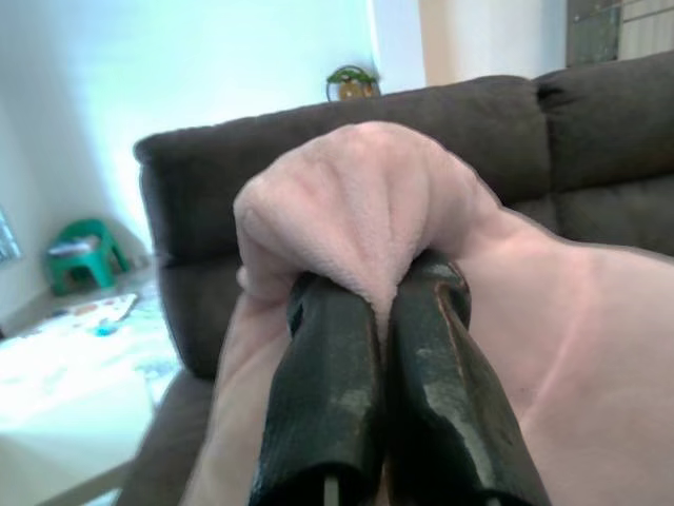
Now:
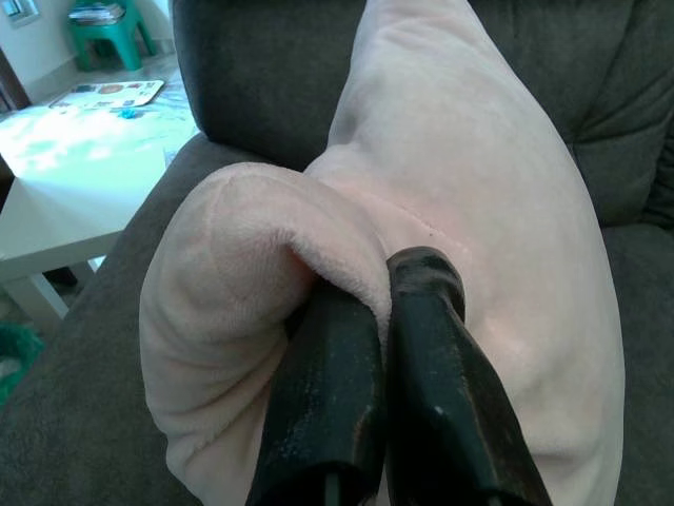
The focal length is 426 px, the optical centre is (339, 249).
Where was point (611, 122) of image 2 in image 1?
hidden
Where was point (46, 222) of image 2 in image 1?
[25, 477]
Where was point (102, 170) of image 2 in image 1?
[85, 406]
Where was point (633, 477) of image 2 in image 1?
out of view
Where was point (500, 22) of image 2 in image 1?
hidden
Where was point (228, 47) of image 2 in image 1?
[206, 303]
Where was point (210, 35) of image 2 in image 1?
[191, 295]
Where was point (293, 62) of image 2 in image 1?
hidden
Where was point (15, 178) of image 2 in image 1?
out of view
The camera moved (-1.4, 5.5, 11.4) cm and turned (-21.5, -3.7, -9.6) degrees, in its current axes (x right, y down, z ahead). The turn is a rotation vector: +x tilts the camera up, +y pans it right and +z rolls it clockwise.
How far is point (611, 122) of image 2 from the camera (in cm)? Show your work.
In image 1: hidden, so can't triangulate
Depth by eye ≈ 57.3 cm
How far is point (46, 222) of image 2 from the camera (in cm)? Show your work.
In image 1: (25, 477)
Lens distortion: small
Corrected for the turn = (25, 477) rotated by (21.5, 3.7, 9.6) degrees = (75, 250)
Disparity in x = 75 - 46 = 29 px
Pixels from centre = 75 - 339 = -264 px
Depth = (focal length · move right - pixels from centre · move ahead) / disparity = (426 · (-1.4) - (-264) · 11.4) / 29 = (-596.4 - (-3009.6)) / 29 = 2413.2 / 29 = 83.2 cm
